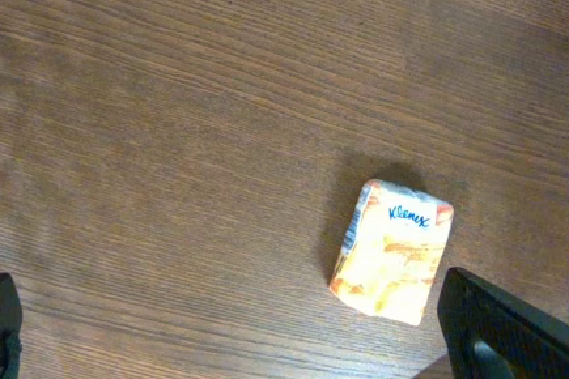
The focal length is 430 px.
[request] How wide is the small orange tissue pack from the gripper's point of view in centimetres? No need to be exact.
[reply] roughly 5cm
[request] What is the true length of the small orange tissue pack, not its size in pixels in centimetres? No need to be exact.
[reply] roughly 8cm
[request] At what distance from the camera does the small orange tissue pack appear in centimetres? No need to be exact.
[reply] roughly 25cm
